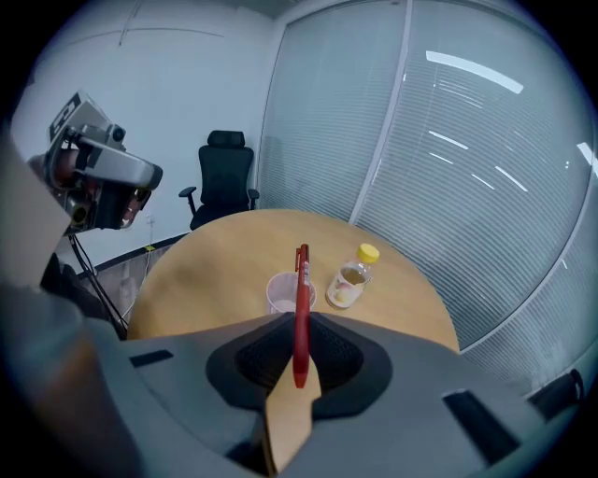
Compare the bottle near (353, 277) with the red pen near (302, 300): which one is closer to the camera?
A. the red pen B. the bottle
A
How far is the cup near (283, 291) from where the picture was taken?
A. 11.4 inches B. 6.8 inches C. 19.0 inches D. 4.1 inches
A
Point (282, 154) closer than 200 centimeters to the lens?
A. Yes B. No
A
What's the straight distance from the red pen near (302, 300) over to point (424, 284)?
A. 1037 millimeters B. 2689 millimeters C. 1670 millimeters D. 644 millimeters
D
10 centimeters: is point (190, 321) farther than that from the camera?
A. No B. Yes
B
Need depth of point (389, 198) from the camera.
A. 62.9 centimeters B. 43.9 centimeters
A
